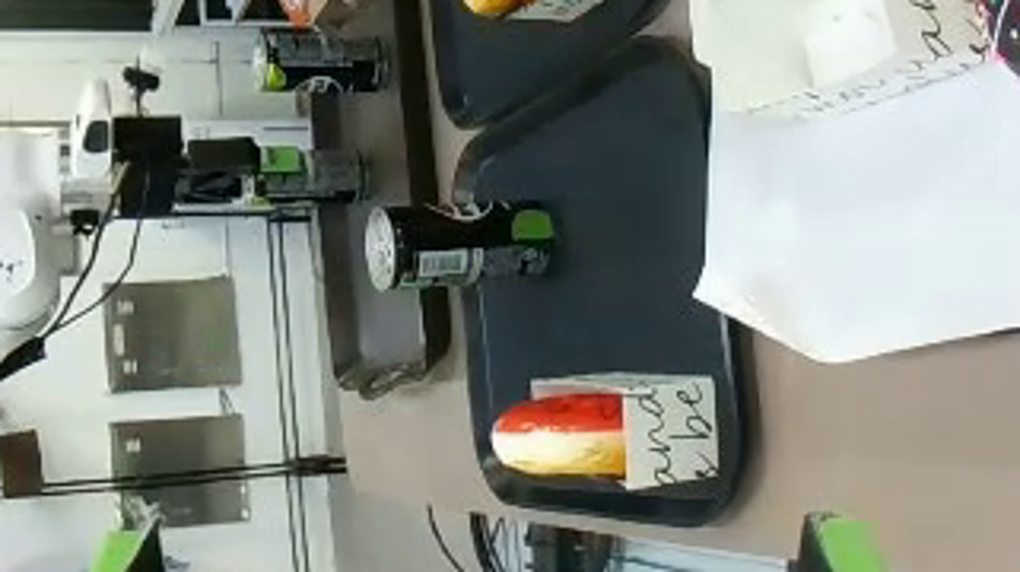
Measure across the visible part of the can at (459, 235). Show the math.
Physical size ≈ 4.4 cm
Endpoints: (459, 208), (461, 285)
Size in pixels = √((461 - 459)² + (285 - 208)²) = 77 px
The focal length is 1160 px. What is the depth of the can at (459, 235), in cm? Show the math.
Distance = focal length · physical size / size in pixels = 1160 · 4.4 / 77 = 66.3 cm
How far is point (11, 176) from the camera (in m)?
0.951
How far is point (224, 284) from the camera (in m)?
3.893
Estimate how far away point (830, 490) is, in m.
0.467
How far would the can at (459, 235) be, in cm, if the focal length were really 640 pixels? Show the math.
Distance = focal length · physical size / size in pixels = 640 · 4.4 / 77 = 36.6 cm
